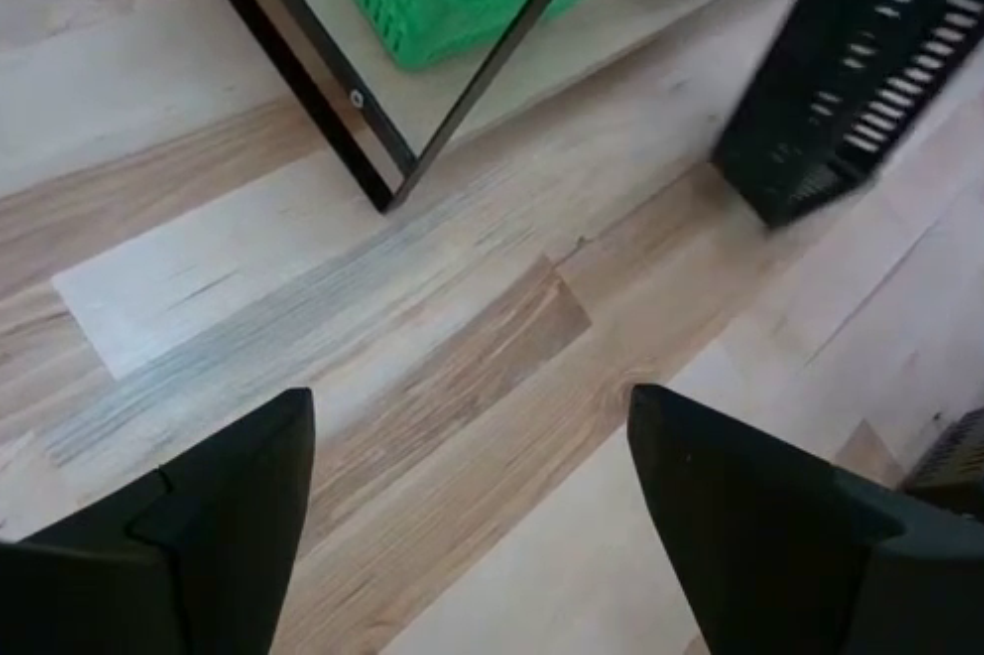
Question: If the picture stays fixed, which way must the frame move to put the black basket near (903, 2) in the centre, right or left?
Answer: Right.

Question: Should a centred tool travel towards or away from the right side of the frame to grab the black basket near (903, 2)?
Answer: Towards.

